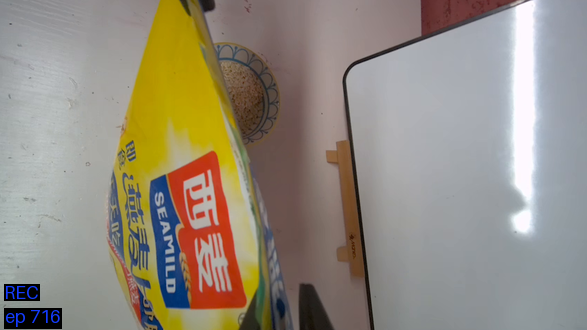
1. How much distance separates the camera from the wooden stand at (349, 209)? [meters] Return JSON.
{"value_m": 0.352}
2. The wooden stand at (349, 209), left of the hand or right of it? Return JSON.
{"value": "right"}
